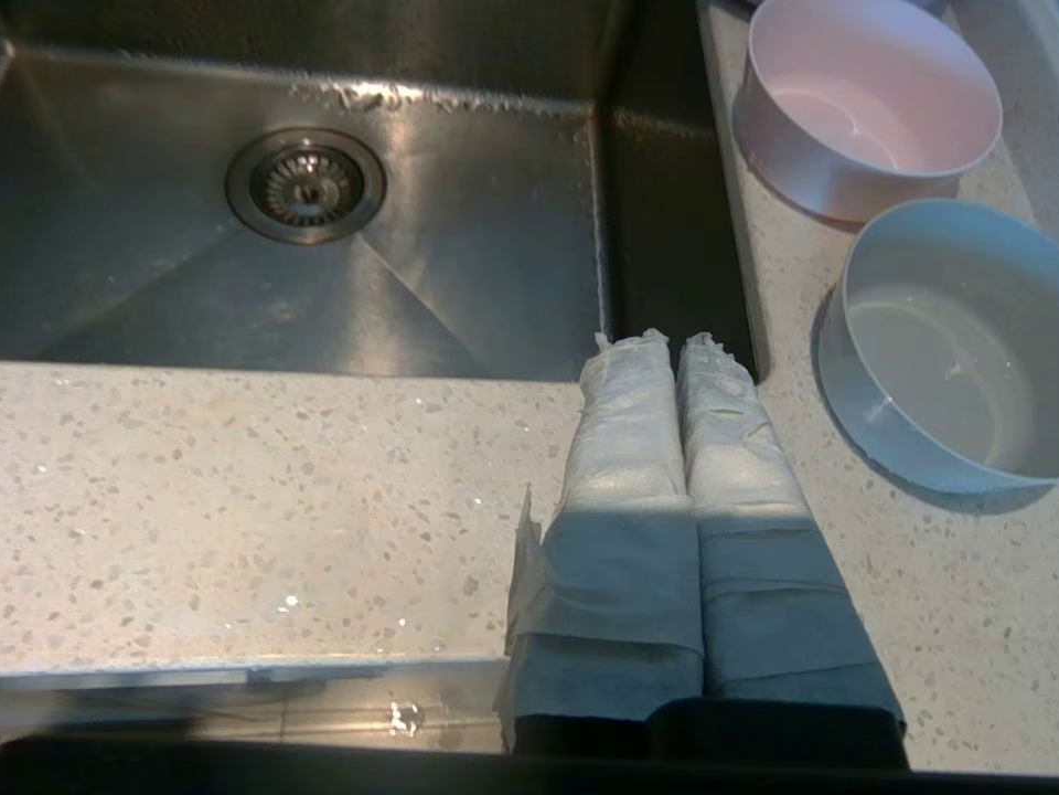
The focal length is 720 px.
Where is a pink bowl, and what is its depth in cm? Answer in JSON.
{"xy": [868, 105], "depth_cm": 36.6}
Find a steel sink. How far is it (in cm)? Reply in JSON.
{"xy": [167, 297], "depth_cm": 49.6}
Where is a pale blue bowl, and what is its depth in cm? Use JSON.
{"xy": [984, 349], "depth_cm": 30.6}
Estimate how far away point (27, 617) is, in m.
0.202
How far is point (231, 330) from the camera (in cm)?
49.3
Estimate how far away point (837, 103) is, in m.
0.363
